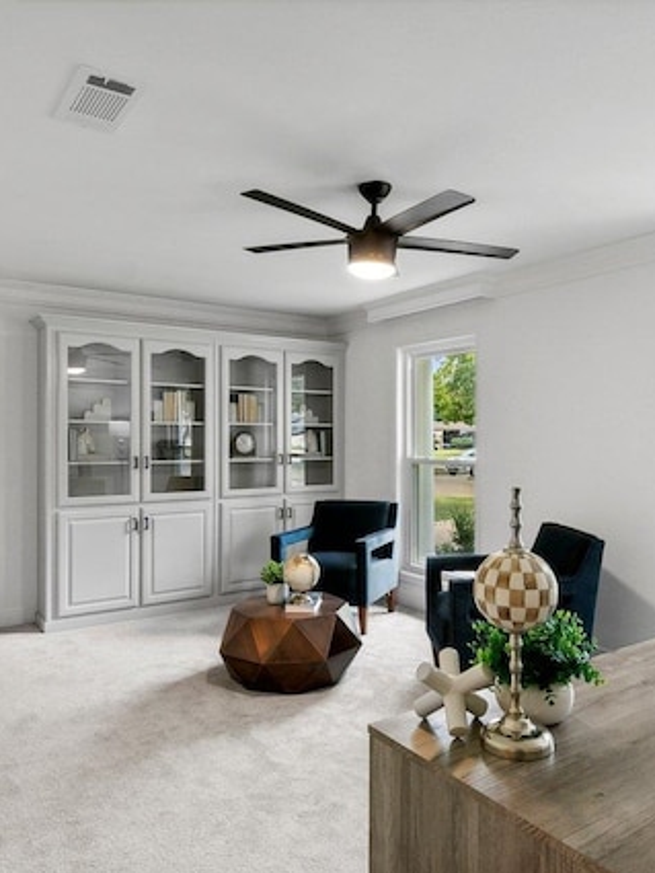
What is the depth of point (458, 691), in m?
1.421
